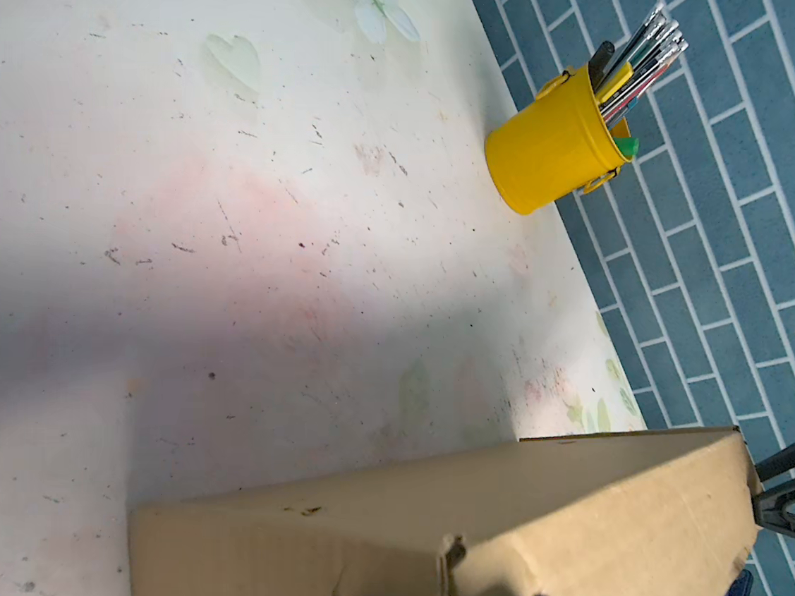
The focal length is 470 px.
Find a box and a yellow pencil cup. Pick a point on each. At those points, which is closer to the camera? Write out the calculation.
Box: pixel (610, 525), depth ≈ 12.8 cm
Yellow pencil cup: pixel (554, 151), depth ≈ 45.9 cm
Compare the depths: 12.8 < 45.9
Answer: box
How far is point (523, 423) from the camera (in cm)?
42.0
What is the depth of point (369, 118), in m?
0.37
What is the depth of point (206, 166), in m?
0.26
